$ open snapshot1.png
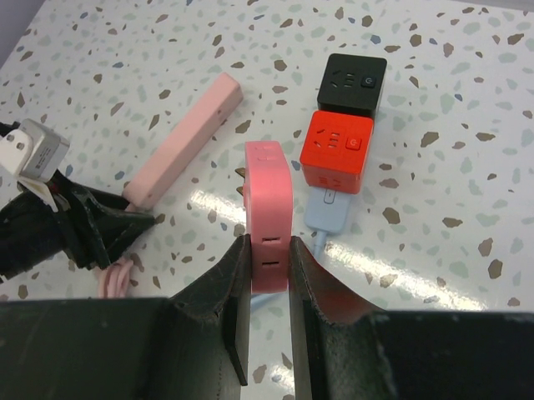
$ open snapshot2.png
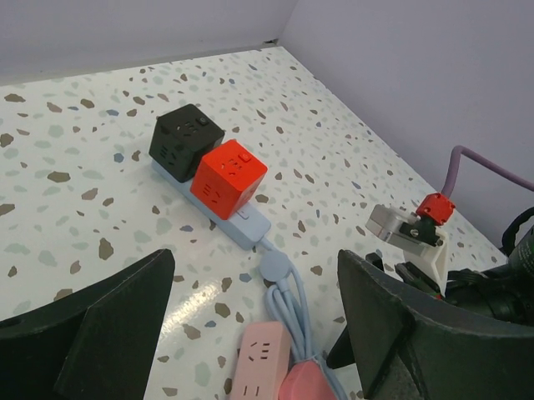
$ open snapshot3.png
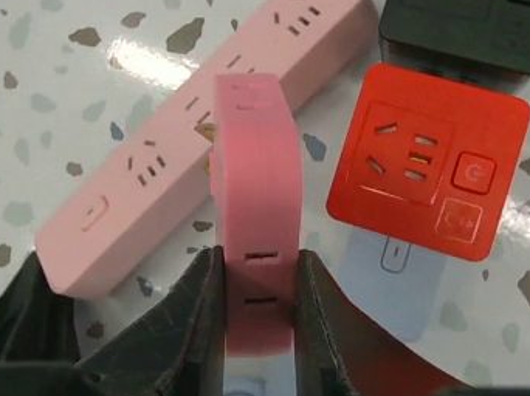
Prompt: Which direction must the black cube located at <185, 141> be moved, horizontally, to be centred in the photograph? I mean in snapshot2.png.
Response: Right

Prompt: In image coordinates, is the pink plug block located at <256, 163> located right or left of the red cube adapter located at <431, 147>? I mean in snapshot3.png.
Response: Left

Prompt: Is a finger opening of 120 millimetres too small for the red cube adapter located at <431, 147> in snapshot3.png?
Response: No

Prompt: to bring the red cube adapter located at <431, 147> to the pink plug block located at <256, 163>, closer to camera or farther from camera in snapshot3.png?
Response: Closer

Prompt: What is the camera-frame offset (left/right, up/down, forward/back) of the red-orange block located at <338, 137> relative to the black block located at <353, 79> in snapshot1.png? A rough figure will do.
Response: 18 millimetres to the left, 61 millimetres down, 15 millimetres back

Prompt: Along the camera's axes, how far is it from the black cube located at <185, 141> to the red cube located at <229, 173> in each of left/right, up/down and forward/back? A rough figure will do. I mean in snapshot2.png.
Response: 47 millimetres to the right, 35 millimetres down, 1 millimetre forward

